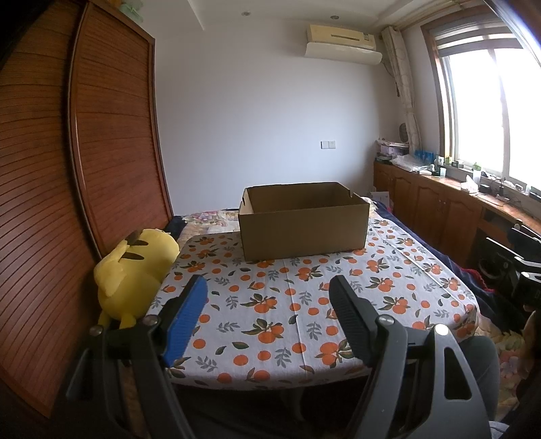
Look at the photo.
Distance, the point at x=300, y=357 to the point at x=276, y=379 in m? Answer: That's roughly 0.048 m.
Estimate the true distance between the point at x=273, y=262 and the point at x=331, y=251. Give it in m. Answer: Around 0.145 m.
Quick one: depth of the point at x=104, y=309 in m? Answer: Somewhere near 0.461 m.
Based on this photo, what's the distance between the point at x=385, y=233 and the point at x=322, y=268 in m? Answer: I get 0.267 m.
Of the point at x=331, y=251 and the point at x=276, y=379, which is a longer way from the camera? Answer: The point at x=331, y=251 is the farther one.
